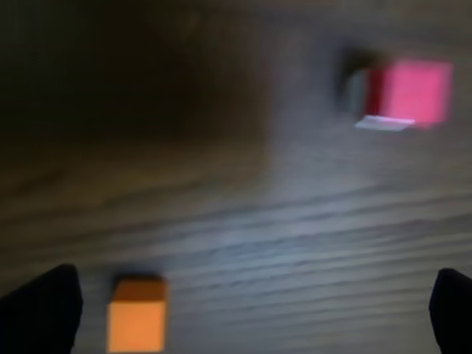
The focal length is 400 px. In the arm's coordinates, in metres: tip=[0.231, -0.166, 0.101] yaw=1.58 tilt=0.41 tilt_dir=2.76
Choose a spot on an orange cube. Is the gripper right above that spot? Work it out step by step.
Orange cube: at (139, 302)
Spot straight below the gripper: (221, 196)
Error right in the image: about -0.039 m
Error up in the image: about -0.047 m
Image right, in the arm's axes = (cos(yaw), sin(yaw)) = (cos(1.58), sin(1.58)) = (-0.009, 1.000)
Image up, in the arm's axes = (-sin(yaw), cos(yaw)) = (-1.000, -0.009)
Move = error right * image right + error up * image up = -0.039 * (-0.009, 1.000) + (-0.047) * (-1.000, -0.009) = (0.047, -0.039) m
Target = tip + move = (0.231, -0.166) + (0.047, -0.039) = (0.278, -0.205) m
Distance to move = sqrt(0.047^2 + (-0.039)^2) = 0.061 m
Lined up (within 0.02 m)? 0.061 >= 0.02, so no
